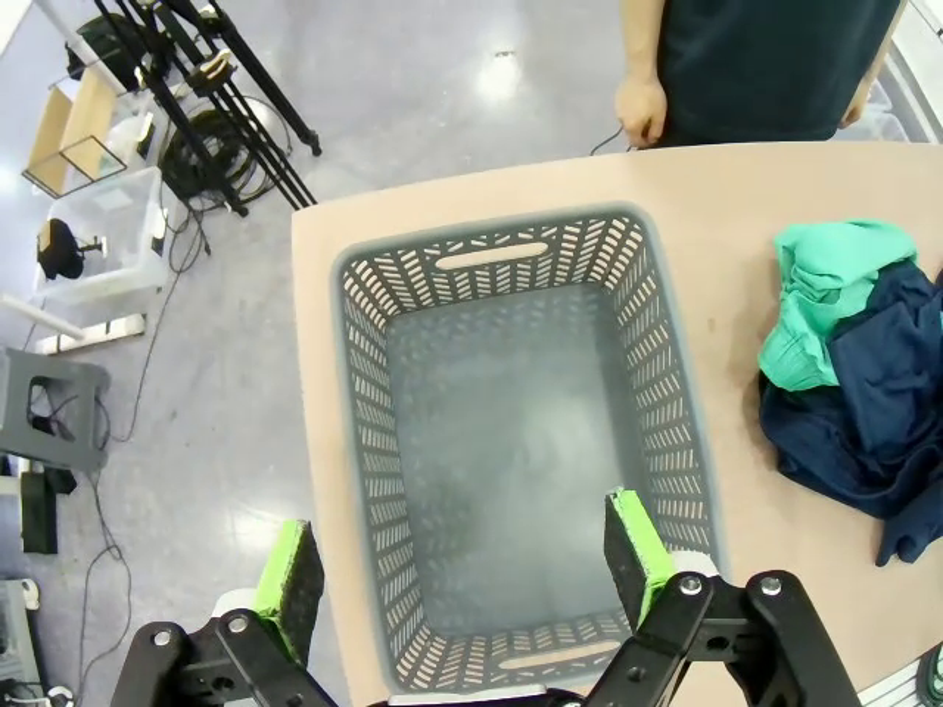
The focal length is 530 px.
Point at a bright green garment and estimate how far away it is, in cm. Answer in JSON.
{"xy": [830, 261], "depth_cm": 34.7}
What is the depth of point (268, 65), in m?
1.642
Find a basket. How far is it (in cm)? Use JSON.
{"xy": [519, 382], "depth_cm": 44.5}
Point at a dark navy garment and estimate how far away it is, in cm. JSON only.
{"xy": [859, 441], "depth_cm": 36.4}
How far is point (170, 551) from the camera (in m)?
1.282
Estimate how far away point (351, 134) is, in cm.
153.1
